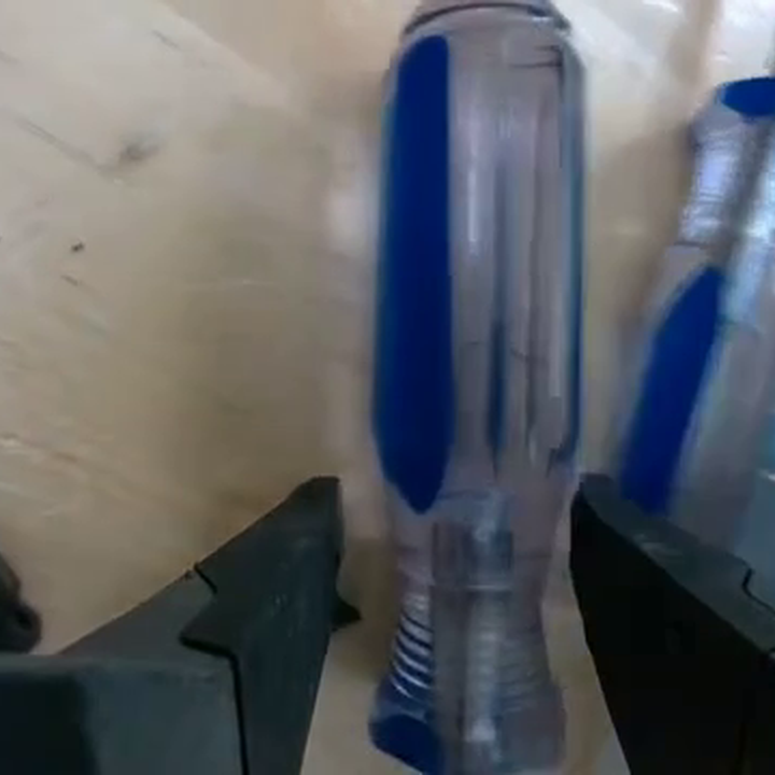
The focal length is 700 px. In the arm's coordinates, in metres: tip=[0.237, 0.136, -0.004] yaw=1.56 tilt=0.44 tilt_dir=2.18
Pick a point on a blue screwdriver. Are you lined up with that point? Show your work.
Blue screwdriver: at (481, 367)
Spot straight below the gripper: (458, 515)
Offset right in the picture: about -0.004 m
Offset up in the picture: about 0.025 m
Picture right, in the arm's axes = (cos(yaw), sin(yaw)) = (cos(1.56), sin(1.56)) = (0.011, 1.000)
Picture up, in the arm's axes = (-sin(yaw), cos(yaw)) = (-1.000, 0.011)
Move = offset right * picture right + offset up * picture up = -0.004 * (0.011, 1.000) + 0.025 * (-1.000, 0.011) = (-0.025, -0.004) m
Goal = tip + move = (0.237, 0.136) + (-0.025, -0.004) = (0.212, 0.132) m
Distance to move = sqrt((-0.025)^2 + (-0.004)^2) = 0.025 m
Lined up (within 0.02 m)? 0.025 >= 0.02, so no
